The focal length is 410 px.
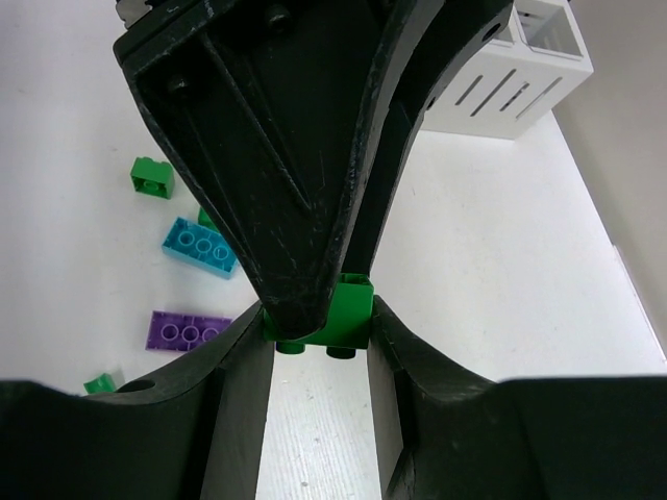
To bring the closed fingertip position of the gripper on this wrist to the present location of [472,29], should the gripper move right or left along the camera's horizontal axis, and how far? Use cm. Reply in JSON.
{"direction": "right", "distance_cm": 5.0}

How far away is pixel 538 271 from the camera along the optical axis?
485mm

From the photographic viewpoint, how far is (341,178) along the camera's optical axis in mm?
101

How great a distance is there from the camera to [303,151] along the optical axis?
3.99 inches

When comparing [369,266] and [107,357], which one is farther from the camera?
[107,357]

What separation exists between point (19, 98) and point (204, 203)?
40.4 centimetres

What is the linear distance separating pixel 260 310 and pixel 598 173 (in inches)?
24.02

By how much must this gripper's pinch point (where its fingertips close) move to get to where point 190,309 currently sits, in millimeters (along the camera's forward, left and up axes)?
(210, 122, -30)

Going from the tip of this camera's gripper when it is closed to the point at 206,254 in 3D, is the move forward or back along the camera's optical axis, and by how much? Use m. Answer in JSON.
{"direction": "forward", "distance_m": 0.212}

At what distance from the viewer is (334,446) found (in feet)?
1.159

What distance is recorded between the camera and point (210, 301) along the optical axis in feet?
1.202

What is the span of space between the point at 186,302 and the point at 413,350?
1.006ft

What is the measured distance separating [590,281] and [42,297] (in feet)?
1.899

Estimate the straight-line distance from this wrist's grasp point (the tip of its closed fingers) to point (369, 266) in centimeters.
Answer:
2.3

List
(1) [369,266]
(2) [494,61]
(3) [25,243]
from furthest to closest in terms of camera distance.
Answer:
(2) [494,61]
(3) [25,243]
(1) [369,266]

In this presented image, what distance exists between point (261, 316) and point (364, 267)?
0.148 ft

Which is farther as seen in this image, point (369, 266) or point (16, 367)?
point (16, 367)

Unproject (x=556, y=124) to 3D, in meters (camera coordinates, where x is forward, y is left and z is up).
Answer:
(0.592, -0.319, 0.187)

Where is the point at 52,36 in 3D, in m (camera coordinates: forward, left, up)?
(0.414, 0.288, 0.220)

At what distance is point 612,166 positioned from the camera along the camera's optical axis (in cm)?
55.7

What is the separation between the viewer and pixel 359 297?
0.401 feet

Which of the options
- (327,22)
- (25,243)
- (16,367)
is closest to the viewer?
(327,22)

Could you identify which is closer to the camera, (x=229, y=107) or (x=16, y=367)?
(x=229, y=107)

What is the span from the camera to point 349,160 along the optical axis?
9.9cm

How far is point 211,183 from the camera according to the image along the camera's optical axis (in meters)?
0.106

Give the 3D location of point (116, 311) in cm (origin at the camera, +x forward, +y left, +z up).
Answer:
(34.2, 18.4, -4.9)

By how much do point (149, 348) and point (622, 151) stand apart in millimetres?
608
